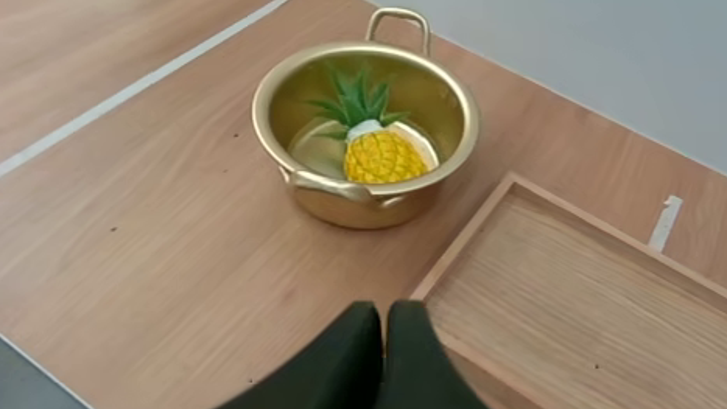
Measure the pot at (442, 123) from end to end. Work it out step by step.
Physical size ≈ 15.9 cm
Edge pixels: (322, 45), (421, 212)
Apparent size = √((421 − 322)² + (212 − 45)²) = 194 px
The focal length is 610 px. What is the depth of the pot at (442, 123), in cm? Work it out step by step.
Depth = focal length × physical size ÷ apparent size = 610 × 15.9 ÷ 194 = 50.0 cm
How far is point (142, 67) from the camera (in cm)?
54.4
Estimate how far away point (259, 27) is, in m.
0.609
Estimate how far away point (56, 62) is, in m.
0.530
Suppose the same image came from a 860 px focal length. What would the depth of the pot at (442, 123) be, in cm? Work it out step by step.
Depth = focal length × physical size ÷ apparent size = 860 × 15.9 ÷ 194 = 70.5 cm
